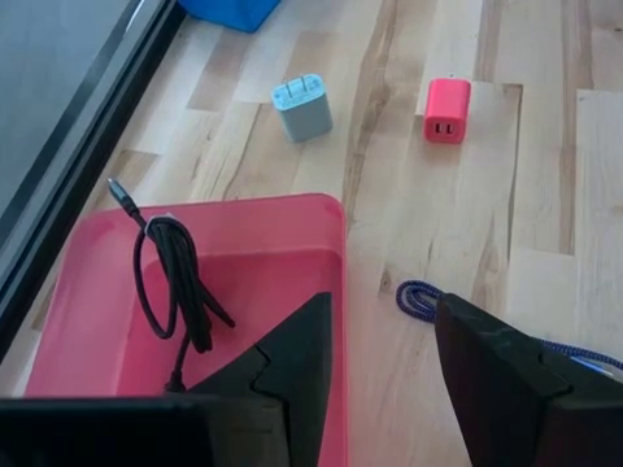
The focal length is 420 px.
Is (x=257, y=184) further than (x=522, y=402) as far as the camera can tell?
Yes

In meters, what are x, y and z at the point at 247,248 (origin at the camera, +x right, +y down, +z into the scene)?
(-0.049, 0.012, 0.329)

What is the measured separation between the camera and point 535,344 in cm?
7.2

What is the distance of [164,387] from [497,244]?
0.259m

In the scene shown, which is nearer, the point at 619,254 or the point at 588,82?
the point at 619,254

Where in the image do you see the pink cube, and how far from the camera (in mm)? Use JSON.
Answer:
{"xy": [447, 109], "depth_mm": 314}

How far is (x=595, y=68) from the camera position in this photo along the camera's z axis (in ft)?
1.121

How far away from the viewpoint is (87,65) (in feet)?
6.234

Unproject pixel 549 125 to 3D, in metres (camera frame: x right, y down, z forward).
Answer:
(0.195, -0.089, 0.327)

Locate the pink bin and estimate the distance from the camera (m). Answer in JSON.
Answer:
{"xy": [279, 280], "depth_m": 0.318}

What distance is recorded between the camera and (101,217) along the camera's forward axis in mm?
311

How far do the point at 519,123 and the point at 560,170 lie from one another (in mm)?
53

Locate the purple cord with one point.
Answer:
(586, 354)

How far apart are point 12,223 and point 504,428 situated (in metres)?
1.887

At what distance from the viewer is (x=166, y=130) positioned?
1.343ft

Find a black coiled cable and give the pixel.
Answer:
(173, 282)

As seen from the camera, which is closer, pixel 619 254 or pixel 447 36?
pixel 619 254

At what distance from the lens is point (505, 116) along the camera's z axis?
1.113 feet

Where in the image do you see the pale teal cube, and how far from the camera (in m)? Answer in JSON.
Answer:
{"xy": [301, 109], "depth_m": 0.340}

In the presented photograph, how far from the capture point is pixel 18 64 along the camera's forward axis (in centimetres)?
198.9

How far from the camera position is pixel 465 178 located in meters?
0.323

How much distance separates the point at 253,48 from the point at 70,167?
8.15 inches
